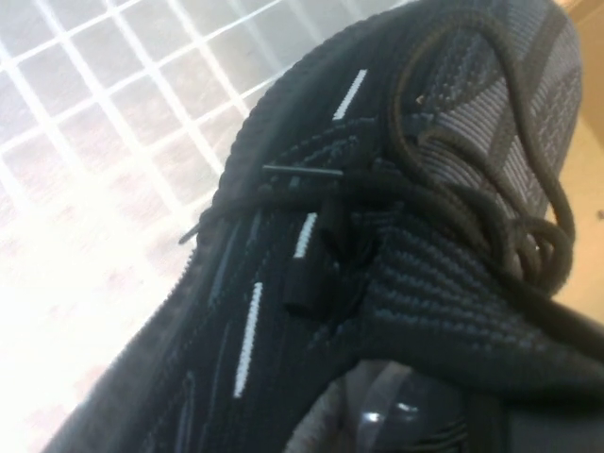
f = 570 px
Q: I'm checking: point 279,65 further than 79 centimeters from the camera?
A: no
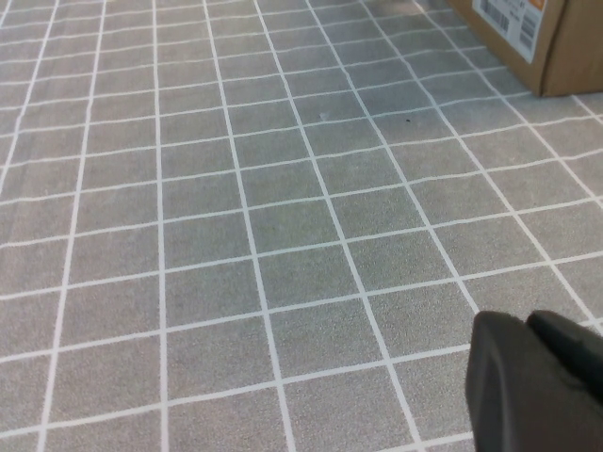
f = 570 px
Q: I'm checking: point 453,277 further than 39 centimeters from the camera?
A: no
